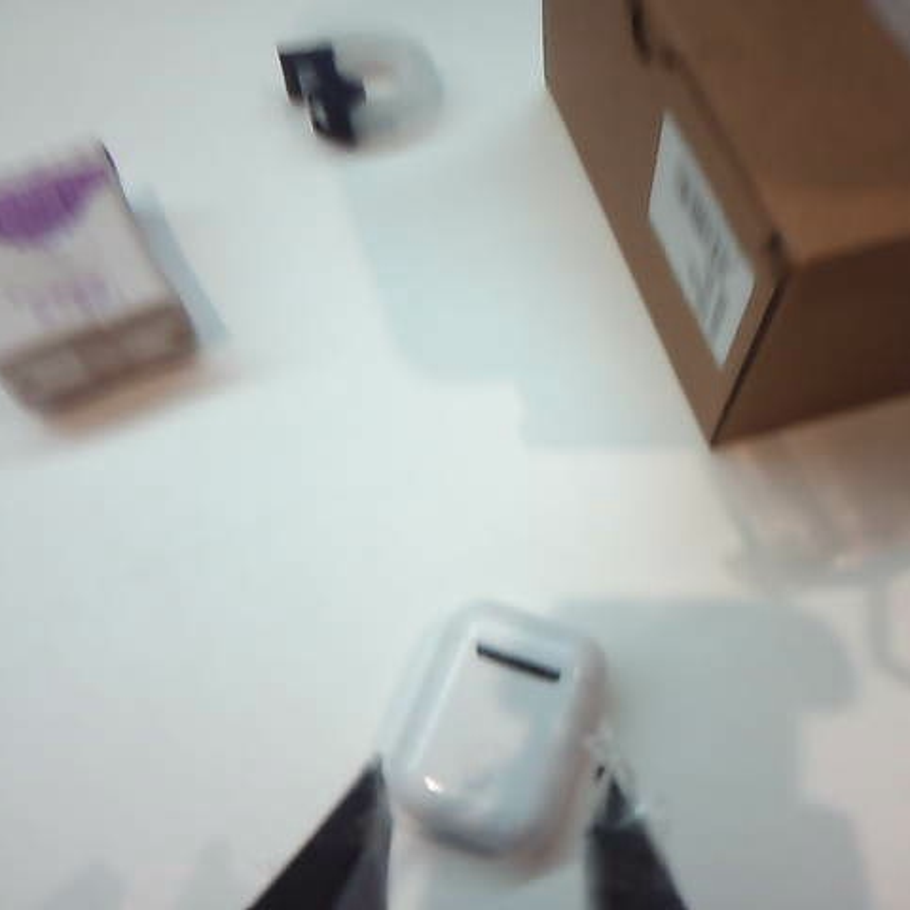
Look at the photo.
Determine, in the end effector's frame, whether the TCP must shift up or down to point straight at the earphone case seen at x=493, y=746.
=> down
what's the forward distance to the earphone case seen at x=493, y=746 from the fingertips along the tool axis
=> 8.6 centimeters
